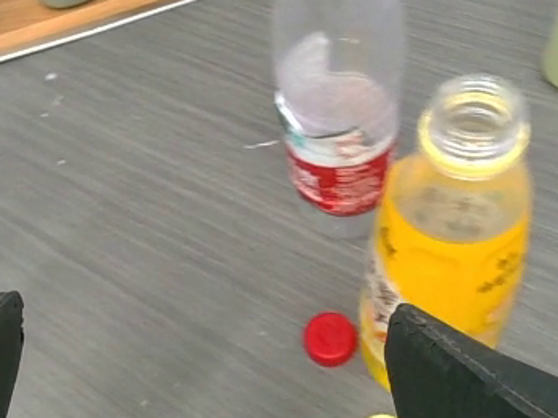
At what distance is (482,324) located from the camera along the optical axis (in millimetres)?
264

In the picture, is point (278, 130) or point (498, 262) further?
point (278, 130)

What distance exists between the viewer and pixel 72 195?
0.461 metres

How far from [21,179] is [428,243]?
359mm

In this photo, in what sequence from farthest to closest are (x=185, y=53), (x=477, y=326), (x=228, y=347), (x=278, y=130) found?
1. (x=185, y=53)
2. (x=278, y=130)
3. (x=228, y=347)
4. (x=477, y=326)

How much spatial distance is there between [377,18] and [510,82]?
22.8 cm

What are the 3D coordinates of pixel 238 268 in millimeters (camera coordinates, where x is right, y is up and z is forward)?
(-28, -40, 413)

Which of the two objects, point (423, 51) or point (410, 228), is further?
point (423, 51)

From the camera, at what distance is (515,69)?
18.59 inches

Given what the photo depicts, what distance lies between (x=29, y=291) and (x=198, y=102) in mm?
193

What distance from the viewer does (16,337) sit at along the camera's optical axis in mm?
142

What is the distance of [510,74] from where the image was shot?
0.470 meters

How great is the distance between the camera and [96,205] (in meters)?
0.454

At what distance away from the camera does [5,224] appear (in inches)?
17.89

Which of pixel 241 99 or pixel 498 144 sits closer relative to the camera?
pixel 498 144

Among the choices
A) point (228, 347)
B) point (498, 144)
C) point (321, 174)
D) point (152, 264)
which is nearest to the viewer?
point (498, 144)

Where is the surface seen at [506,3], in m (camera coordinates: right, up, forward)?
(0.173, 0.157, 0.506)

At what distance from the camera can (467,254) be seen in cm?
22.2

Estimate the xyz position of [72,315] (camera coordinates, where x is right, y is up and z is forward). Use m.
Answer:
(-0.140, -0.072, 0.409)

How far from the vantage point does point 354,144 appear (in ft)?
1.051

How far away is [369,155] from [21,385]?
26.2 cm

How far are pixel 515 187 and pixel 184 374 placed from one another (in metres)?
0.241

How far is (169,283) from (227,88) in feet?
0.557
